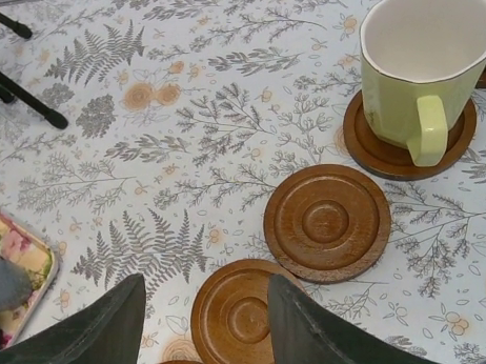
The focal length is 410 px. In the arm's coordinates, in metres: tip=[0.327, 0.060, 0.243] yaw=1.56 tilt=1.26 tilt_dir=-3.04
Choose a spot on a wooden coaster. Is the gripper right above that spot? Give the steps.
Wooden coaster: pixel (327, 220)
Spot straight below the gripper: (298, 344)
Error right in the image ≈ 0.035 m
Error up in the image ≈ 0.105 m
Image right, in the arm's axes = (cos(yaw), sin(yaw)) = (cos(1.56), sin(1.56)) = (0.011, 1.000)
Image up, in the arm's axes = (-sin(yaw), cos(yaw)) = (-1.000, 0.011)
Move = error right * image right + error up * image up = 0.035 * (0.011, 1.000) + 0.105 * (-1.000, 0.011) = (-0.105, 0.036) m
Target = tip + move = (0.327, 0.060) + (-0.105, 0.036) = (0.222, 0.096) m
Distance to move = sqrt((-0.105)^2 + 0.036^2) = 0.111 m
Lined up (within 0.02 m)? 0.111 >= 0.02, so no
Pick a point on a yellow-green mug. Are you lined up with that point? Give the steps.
Yellow-green mug: pixel (430, 36)
Spot straight below the gripper: (298, 344)
Error right in the image ≈ 0.124 m
Error up in the image ≈ 0.199 m
Image right, in the arm's axes = (cos(yaw), sin(yaw)) = (cos(1.56), sin(1.56)) = (0.011, 1.000)
Image up, in the arm's axes = (-sin(yaw), cos(yaw)) = (-1.000, 0.011)
Move = error right * image right + error up * image up = 0.124 * (0.011, 1.000) + 0.199 * (-1.000, 0.011) = (-0.198, 0.126) m
Target = tip + move = (0.327, 0.060) + (-0.198, 0.126) = (0.129, 0.186) m
Distance to move = sqrt((-0.198)^2 + 0.126^2) = 0.235 m
Lined up (within 0.02 m)? 0.235 >= 0.02, so no
